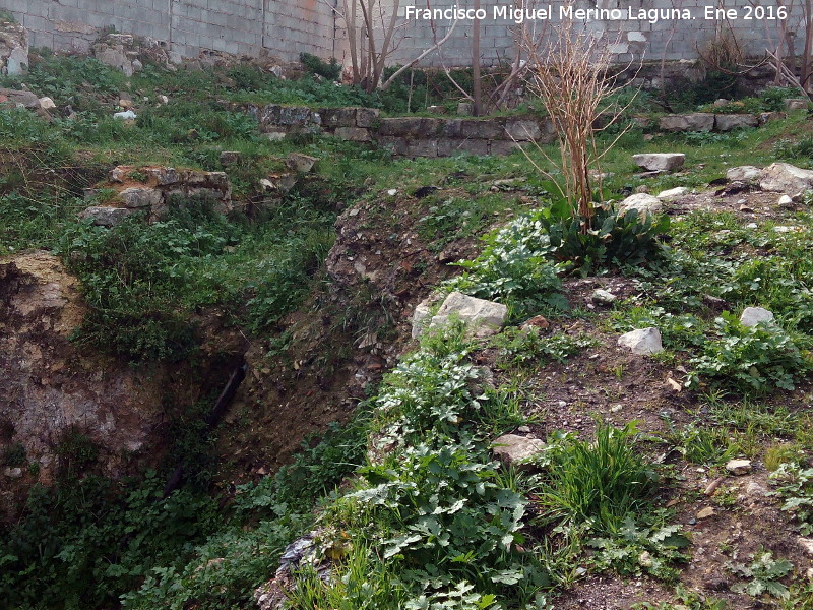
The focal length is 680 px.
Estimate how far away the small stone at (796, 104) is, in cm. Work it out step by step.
Endpoints: (783, 104), (812, 104)
Actual size ≈ 44.9 cm
Size in pixels = 812 - 783 = 29 px
Distance from the camera = focal length * actual size / size in pixels = 680 * 44.9 / 29 = 1052.8 cm
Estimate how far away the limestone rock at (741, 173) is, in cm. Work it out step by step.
Endpoints: (725, 174), (761, 174)
Actual size ≈ 31.7 cm
Size in pixels = 761 - 725 = 36 px
Distance from the camera = focal length * actual size / size in pixels = 680 * 31.7 / 36 = 598.8 cm
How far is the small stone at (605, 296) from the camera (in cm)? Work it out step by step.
Endpoints: (591, 294), (615, 301)
Actual size ≈ 14.8 cm
Size in pixels = sqrt((615 - 591)^2 + (301 - 294)^2) = 25 px
Distance from the camera = focal length * actual size / size in pixels = 680 * 14.8 / 25 = 402.6 cm
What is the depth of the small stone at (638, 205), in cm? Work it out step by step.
Endpoints: (621, 201), (661, 209)
Actual size ≈ 33.1 cm
Size in pixels = sqrt((661 - 621)^2 + (209 - 201)^2) = 41 px
Distance from the camera = focal length * actual size / size in pixels = 680 * 33.1 / 41 = 549.0 cm
